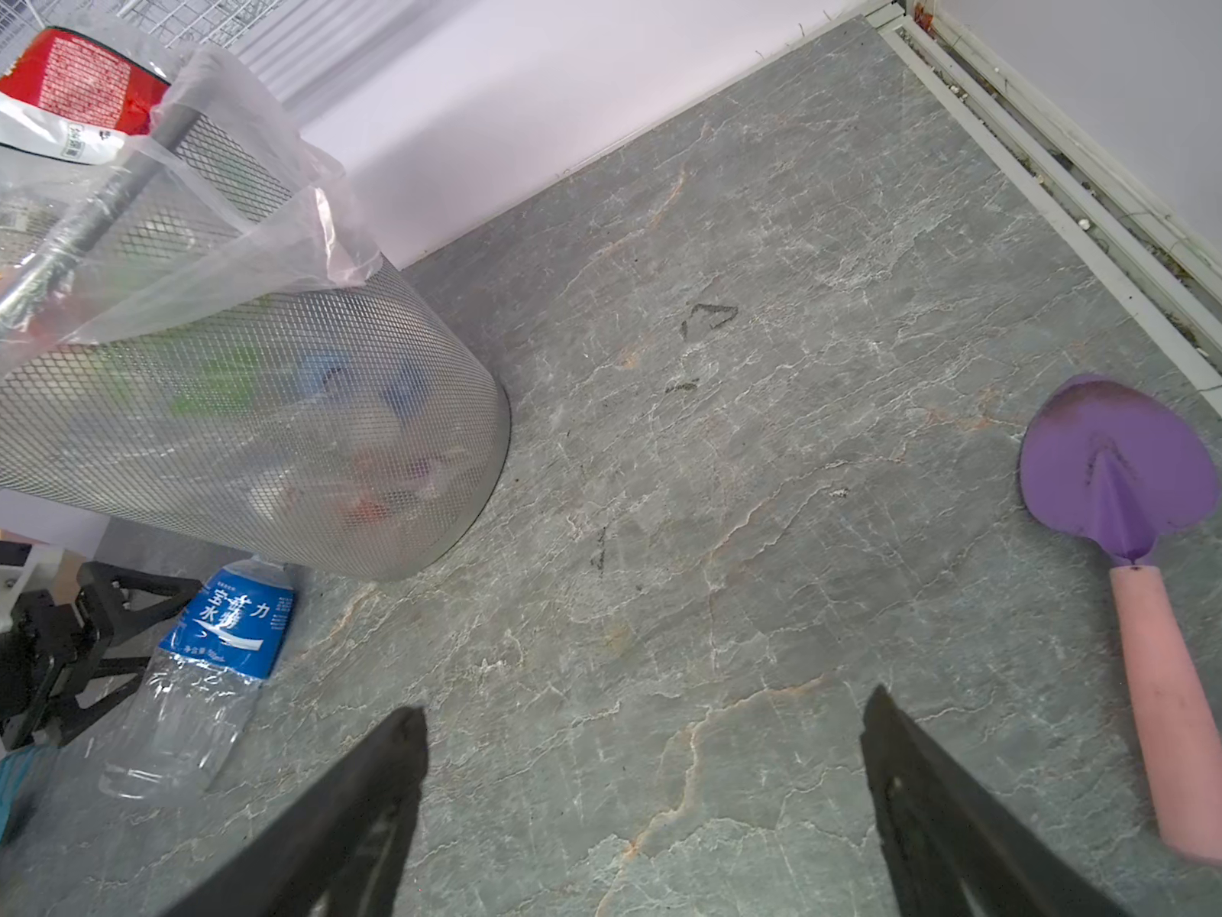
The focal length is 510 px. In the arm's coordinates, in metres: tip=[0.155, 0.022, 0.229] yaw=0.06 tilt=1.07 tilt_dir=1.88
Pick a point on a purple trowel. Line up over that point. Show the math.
Purple trowel: at (1121, 468)
Going straight down, the gripper lands at: (813, 762)
Error right in the picture ≈ 0.165 m
Error up in the picture ≈ 0.110 m
Picture right, in the arm's axes = (cos(yaw), sin(yaw)) = (cos(0.06), sin(0.06)) = (0.998, 0.060)
Picture up, in the arm's axes = (-sin(yaw), cos(yaw)) = (-0.060, 0.998)
Move = error right × picture right + error up × picture up = 0.165 × (0.998, 0.060) + 0.110 × (-0.060, 0.998) = (0.158, 0.120) m
Goal = tip + move = (0.155, 0.022) + (0.158, 0.120) = (0.313, 0.142) m
Distance to move = √(0.158² + 0.120²) = 0.198 m
Lined up already (within 0.02 m)? 0.198 ≥ 0.02, so no
